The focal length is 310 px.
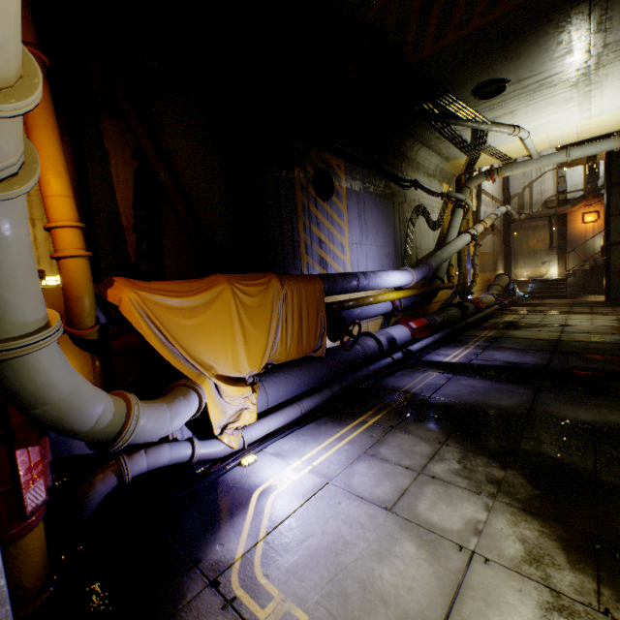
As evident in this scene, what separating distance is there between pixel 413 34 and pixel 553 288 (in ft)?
67.7

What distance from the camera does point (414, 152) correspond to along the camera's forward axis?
39.7 feet

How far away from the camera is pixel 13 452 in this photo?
2.22 metres

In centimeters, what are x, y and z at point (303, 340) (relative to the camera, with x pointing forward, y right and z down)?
(588, -12, 58)

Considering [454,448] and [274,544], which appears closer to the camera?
[274,544]

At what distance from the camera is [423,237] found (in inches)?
513

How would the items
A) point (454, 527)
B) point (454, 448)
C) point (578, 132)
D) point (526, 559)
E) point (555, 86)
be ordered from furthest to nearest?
point (578, 132)
point (555, 86)
point (454, 448)
point (454, 527)
point (526, 559)

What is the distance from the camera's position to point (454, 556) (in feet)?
8.20

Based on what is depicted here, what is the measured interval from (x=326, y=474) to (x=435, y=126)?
1104 centimetres

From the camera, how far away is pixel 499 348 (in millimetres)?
8789

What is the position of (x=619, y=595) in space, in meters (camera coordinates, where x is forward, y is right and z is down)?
(2.12, 2.11, 1.95)

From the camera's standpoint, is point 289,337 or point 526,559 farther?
point 289,337

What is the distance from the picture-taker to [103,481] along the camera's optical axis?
302 cm

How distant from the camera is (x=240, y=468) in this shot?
3.94 metres

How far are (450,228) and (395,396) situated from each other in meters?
10.8

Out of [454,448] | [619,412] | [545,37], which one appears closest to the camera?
[454,448]

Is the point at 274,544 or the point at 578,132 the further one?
the point at 578,132

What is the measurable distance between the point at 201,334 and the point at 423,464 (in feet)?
10.6

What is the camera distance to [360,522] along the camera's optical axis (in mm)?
2918

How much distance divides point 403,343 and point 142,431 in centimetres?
737

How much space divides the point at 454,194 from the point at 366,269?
8.12 meters

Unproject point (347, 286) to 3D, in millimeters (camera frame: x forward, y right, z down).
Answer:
(6844, 823, -524)

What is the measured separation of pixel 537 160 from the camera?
13.8 metres
